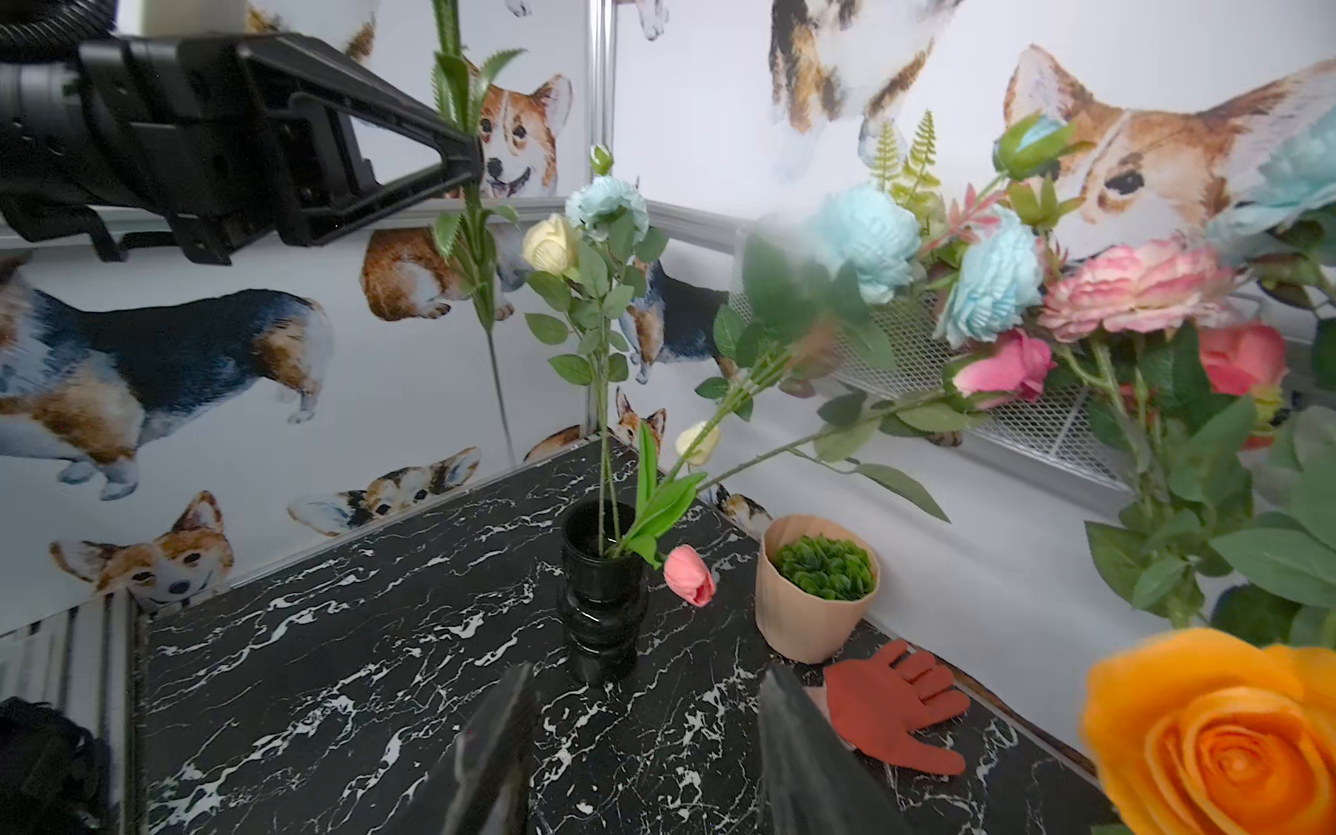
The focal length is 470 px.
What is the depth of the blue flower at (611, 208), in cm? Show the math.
Real size ≈ 9.5 cm
Edges: (565, 206), (646, 210)
Size in pixels = √((646 − 565)² + (210 − 206)²) = 81 px
Distance = focal length × real size / size in pixels = 470 × 9.5 / 81 = 55.1 cm
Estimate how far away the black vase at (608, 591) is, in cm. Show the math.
Real size ≈ 9.5 cm
Edges: (559, 591), (646, 591)
Size in pixels = 646 − 559 = 87 px
Distance = focal length × real size / size in pixels = 470 × 9.5 / 87 = 51.3 cm
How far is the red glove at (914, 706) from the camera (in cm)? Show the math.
Real size ≈ 16.0 cm
Edges: (825, 699), (965, 710)
Size in pixels = √((965 − 825)² + (710 − 699)²) = 140 px
Distance = focal length × real size / size in pixels = 470 × 16.0 / 140 = 53.7 cm
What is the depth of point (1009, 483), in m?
0.501
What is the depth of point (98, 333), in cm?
49.2
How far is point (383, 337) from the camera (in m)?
0.681
